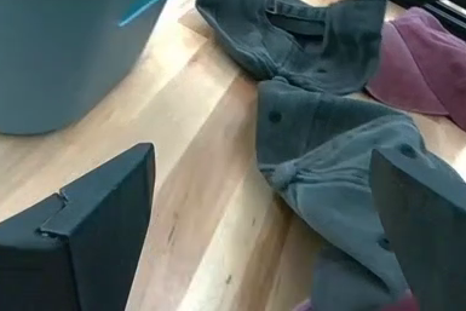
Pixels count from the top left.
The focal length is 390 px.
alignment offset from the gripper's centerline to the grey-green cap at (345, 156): 5.0 centimetres to the right, 5.2 centimetres down
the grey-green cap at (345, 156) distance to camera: 22.4 centimetres
